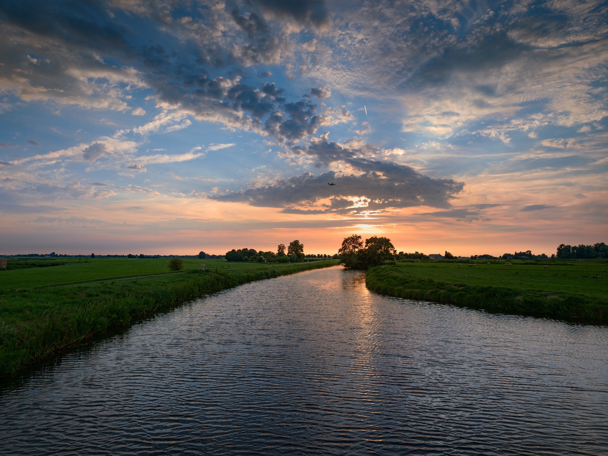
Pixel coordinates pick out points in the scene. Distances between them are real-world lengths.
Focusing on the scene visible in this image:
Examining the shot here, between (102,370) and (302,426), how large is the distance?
11.8 metres

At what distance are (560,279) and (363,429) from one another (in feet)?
188

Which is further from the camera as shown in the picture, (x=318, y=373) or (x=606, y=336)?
(x=606, y=336)

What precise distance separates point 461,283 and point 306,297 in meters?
22.7

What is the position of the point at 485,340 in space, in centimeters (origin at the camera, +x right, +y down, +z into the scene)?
(1285, 803, 2094)

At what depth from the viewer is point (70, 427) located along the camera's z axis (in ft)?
34.2

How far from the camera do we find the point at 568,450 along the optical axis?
9.01 meters

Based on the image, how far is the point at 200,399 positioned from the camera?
12.5 meters

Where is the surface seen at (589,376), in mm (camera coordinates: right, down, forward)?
(14101, 7377, 14521)

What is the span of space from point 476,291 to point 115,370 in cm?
3854

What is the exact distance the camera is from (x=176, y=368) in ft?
52.0

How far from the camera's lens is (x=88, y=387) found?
13.6 meters

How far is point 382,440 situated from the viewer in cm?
955

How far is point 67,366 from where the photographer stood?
1635 cm

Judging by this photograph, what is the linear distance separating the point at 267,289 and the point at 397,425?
148 ft

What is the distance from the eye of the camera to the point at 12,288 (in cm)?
3166

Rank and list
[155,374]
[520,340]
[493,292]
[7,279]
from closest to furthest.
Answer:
[155,374] → [520,340] → [493,292] → [7,279]

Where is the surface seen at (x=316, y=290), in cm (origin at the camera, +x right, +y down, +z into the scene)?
(223, 1112, 5226)

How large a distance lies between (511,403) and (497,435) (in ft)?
9.69

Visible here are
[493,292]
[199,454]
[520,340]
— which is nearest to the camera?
[199,454]

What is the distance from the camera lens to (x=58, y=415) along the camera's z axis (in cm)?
1123

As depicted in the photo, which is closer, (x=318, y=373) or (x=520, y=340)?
(x=318, y=373)

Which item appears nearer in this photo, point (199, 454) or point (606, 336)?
point (199, 454)
